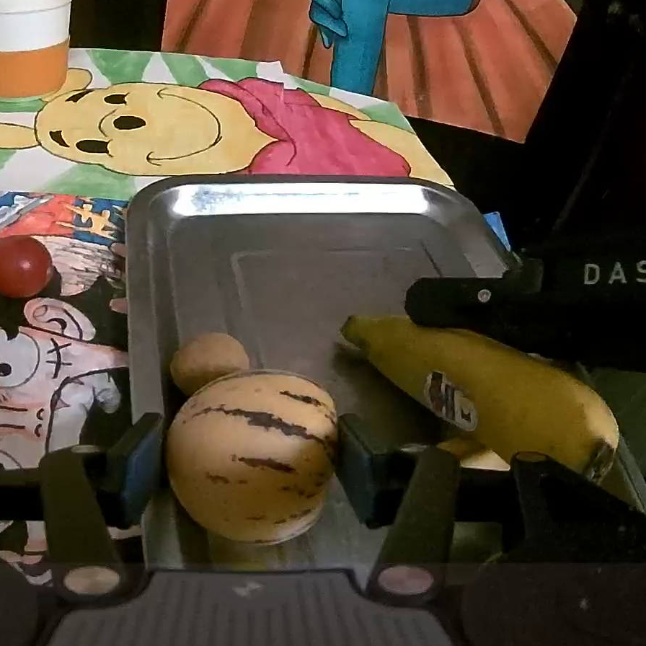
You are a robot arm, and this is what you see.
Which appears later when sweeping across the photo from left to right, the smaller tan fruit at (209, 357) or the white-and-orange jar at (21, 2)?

The smaller tan fruit

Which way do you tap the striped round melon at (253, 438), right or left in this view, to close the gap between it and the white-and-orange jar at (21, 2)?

Left

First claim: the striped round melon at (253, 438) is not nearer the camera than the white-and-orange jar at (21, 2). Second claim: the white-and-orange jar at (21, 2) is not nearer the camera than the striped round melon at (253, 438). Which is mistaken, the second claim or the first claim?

The first claim

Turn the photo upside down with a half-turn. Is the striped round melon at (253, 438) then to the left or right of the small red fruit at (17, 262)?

Left

